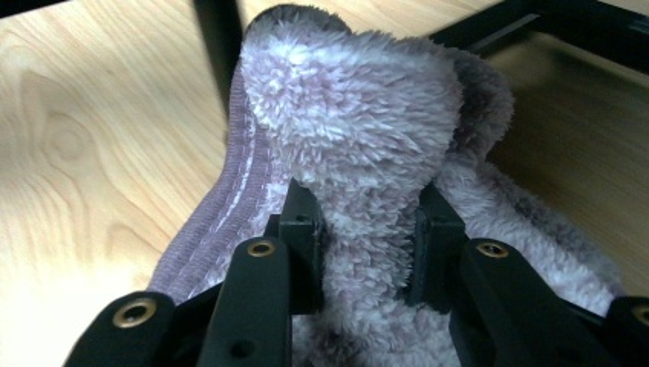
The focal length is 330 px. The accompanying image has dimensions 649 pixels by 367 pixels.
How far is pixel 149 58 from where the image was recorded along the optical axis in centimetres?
21.8

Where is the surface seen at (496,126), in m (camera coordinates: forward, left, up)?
(0.118, -0.061, 0.020)

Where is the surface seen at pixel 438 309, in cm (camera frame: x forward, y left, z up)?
(8.3, -2.9, -3.2)

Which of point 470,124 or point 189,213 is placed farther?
point 189,213

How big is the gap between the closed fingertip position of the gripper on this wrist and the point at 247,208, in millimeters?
38

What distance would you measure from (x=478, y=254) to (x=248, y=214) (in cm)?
7.8

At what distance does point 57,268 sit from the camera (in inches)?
5.00

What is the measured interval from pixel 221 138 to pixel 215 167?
2.0 cm

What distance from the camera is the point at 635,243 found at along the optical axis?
127 mm

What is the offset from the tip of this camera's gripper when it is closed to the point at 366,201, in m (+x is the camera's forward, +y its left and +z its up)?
(-0.030, -0.002, 0.002)

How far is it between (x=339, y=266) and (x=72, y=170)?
147 mm

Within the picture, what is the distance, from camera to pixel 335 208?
8.5 centimetres

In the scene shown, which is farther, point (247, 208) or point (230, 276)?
point (247, 208)

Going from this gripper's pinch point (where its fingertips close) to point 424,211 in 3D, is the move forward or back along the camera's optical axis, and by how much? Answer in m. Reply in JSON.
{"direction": "back", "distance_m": 0.031}

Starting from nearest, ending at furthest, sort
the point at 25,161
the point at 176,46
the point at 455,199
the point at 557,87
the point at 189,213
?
1. the point at 455,199
2. the point at 189,213
3. the point at 25,161
4. the point at 557,87
5. the point at 176,46

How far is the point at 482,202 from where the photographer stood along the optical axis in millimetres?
109

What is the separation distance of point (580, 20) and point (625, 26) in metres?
0.022

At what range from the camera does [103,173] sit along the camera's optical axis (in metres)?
0.157

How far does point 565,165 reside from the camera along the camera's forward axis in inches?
5.99

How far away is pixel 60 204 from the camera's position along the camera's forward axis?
0.146 m

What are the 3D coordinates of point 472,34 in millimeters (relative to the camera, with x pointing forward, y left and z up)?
(205, -92, 92)

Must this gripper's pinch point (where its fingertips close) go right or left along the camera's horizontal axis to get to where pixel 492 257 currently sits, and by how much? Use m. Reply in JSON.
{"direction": "right", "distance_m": 0.026}

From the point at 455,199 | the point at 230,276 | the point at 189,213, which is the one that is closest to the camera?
the point at 230,276

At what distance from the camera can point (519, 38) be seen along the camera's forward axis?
0.221 metres

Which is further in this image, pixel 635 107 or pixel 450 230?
pixel 635 107

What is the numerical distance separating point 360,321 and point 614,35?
0.742 ft

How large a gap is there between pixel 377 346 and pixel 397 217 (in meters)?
0.032
